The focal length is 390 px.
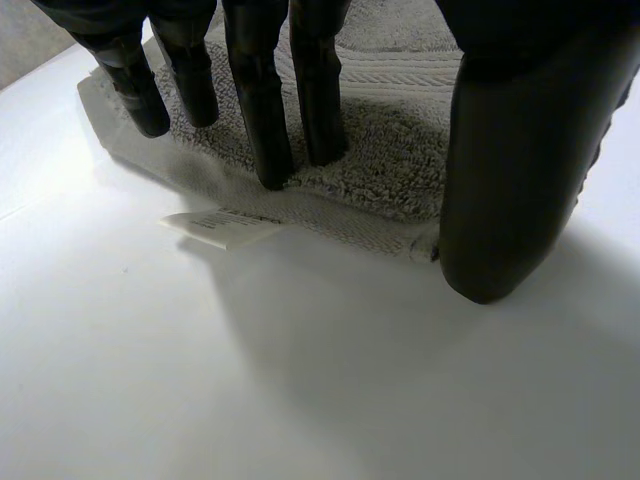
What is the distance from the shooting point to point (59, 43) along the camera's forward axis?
2.092 ft

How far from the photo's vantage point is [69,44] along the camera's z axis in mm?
643

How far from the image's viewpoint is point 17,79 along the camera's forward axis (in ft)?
2.113

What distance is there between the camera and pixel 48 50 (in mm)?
638

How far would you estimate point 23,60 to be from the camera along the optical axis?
63.5 cm
